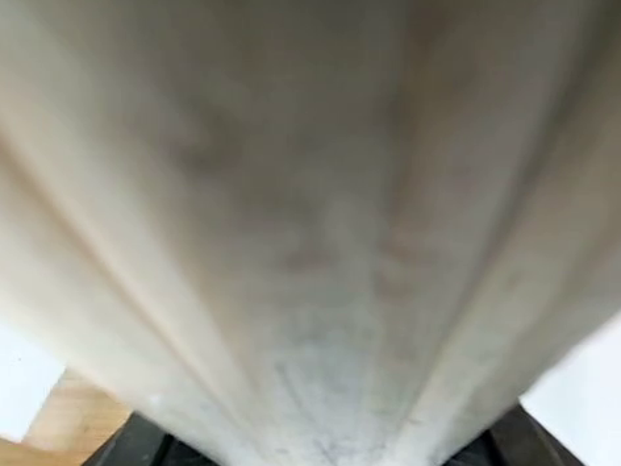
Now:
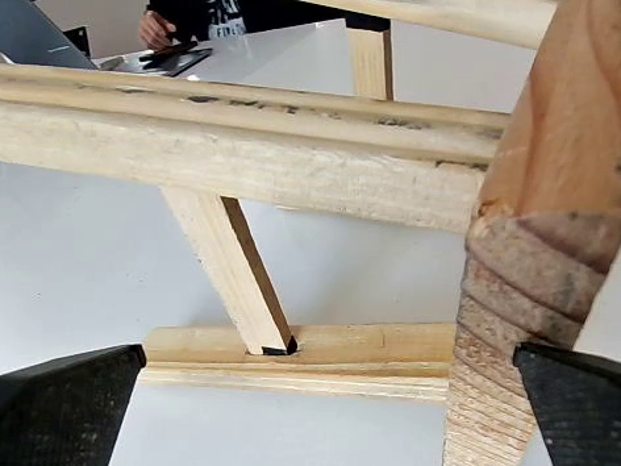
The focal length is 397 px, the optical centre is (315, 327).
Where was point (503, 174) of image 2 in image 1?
moved
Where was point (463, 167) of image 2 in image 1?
moved
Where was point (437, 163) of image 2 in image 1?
moved
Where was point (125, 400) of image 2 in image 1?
on the gripper
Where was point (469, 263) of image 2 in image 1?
moved
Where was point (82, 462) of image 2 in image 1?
on the gripper
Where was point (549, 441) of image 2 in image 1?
on the gripper
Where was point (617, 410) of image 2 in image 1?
on the gripper
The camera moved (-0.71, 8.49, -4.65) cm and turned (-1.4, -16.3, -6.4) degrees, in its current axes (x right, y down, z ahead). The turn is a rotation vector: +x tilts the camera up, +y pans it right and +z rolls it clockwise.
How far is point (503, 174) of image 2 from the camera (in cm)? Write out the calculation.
In image 1: it moved, so can't triangulate
Depth ≈ 8.1 cm
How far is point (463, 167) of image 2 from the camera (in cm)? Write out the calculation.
In image 1: it moved, so can't triangulate
Depth ≈ 8.8 cm
